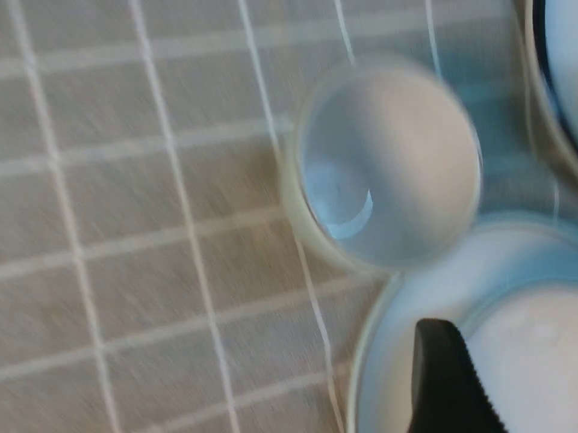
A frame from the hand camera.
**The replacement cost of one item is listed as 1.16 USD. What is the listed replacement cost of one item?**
1.16 USD

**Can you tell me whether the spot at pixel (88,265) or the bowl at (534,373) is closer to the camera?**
spot at pixel (88,265)

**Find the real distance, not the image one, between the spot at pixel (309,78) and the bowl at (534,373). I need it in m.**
0.19

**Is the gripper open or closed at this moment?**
The visible portion of the gripper is insufficient to determine whether it is open or closed.

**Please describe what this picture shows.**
The picture shows a blurry close view of a white cup and other round dishware on a grey surface with a grid of pale lines, with a dark gripper part at the lower edge.

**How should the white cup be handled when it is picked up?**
Grasp it gently and keep it upright.

